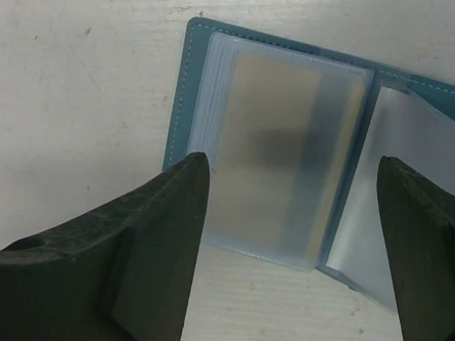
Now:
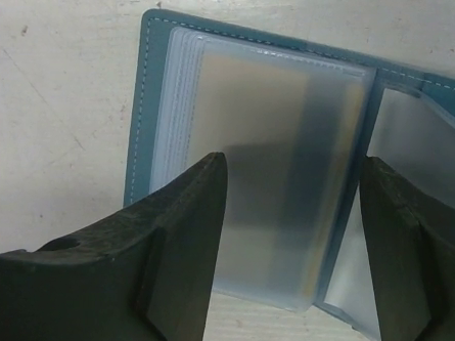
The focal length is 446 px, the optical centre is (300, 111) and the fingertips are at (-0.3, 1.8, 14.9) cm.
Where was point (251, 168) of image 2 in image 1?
[271, 149]
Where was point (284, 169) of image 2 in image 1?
[298, 151]
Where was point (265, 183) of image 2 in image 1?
[281, 163]
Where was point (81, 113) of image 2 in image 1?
[129, 100]
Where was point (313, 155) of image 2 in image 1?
[322, 139]
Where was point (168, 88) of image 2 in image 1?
[206, 81]
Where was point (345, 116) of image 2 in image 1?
[348, 107]
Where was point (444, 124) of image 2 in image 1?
[429, 116]
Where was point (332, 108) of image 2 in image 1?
[338, 101]
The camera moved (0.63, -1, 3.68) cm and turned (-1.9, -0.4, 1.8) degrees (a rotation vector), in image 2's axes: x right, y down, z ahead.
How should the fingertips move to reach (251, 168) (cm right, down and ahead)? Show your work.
Same point in image 1: (271, 149)
Lens distortion: small
With the camera's turn undone = (271, 149) rotated by (1.9, 0.4, -1.8) degrees = (275, 135)
Parallax in y = 135 - 168 = -33 px
Pixels from centre = 135 - 111 = 24 px
Depth = (focal length * move down - pixels from centre * move ahead) / parallax = (446 * (-1) - 24 * 3.68) / (-33) = (-446 - 88.32) / (-33) = -534.32 / (-33) = 16.2 cm
Right of the camera = (x - centre x) * depth / focal length = (251 - 300) * 16.2 / 446 = -1.8 cm
Down from the camera = (y - centre y) * depth / focal length = (168 - 111) * 16.2 / 446 = 2.1 cm
Offset = (right, down, depth) - fingertips = (-1.8, 2.1, 16.2) - (-0.3, 1.8, 14.9) = (-1.5, 0.3, 1.3) cm
Between the fingers? maybe
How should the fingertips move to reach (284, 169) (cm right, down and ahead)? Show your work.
Same point in image 1: (298, 151)
Lens distortion: small
With the camera's turn undone = (298, 151) rotated by (1.9, 0.4, -1.8) degrees = (302, 136)
Parallax in y = 136 - 169 = -33 px
Pixels from centre = 136 - 111 = 25 px
Depth = (focal length * move down - pixels from centre * move ahead) / parallax = (446 * (-1) - 25 * 3.68) / (-33) = (-446 - 92) / (-33) = -538 / (-33) = 16.3 cm
Right of the camera = (x - centre x) * depth / focal length = (284 - 300) * 16.3 / 446 = -0.6 cm
Down from the camera = (y - centre y) * depth / focal length = (169 - 111) * 16.3 / 446 = 2.1 cm
Offset = (right, down, depth) - fingertips = (-0.6, 2.1, 16.3) - (-0.3, 1.8, 14.9) = (-0.3, 0.3, 1.4) cm
Between the fingers? maybe
